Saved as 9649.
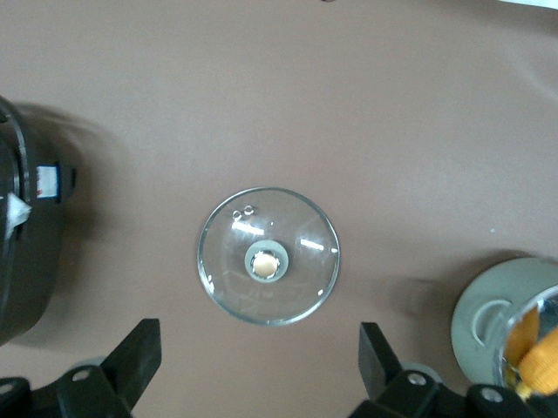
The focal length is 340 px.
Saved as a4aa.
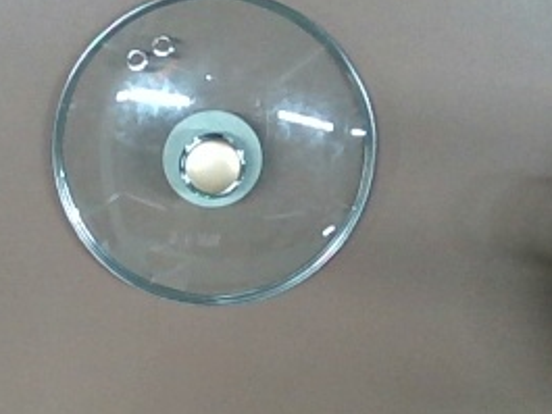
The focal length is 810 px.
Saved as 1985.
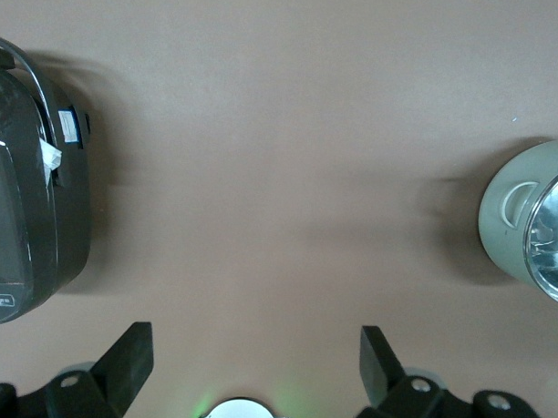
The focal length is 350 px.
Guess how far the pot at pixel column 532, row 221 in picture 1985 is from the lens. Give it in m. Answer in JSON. {"answer_m": 0.490}
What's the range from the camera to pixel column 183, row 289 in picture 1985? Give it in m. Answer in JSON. {"answer_m": 0.654}
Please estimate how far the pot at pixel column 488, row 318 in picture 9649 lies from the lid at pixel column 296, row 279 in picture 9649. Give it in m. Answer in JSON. {"answer_m": 0.289}
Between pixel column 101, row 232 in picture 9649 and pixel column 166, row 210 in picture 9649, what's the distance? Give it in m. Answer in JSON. {"answer_m": 0.119}
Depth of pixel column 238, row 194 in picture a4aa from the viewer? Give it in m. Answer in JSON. {"answer_m": 0.582}
